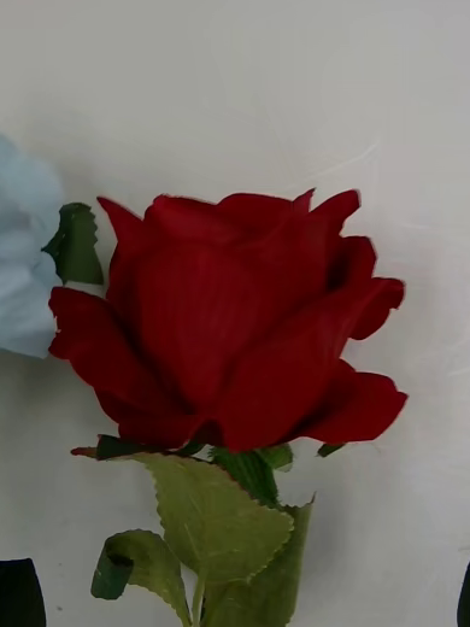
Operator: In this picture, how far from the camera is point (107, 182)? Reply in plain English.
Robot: The depth is 16 centimeters.
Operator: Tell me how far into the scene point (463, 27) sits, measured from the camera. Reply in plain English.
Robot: I'd say 15 centimeters.
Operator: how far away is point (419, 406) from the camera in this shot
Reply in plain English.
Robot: It's about 16 centimeters away.
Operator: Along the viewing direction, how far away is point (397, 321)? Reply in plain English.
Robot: Around 16 centimeters.
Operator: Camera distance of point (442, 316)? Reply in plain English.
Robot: 16 centimeters or so.
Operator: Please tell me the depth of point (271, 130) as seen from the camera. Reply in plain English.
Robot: Somewhere near 16 centimeters.
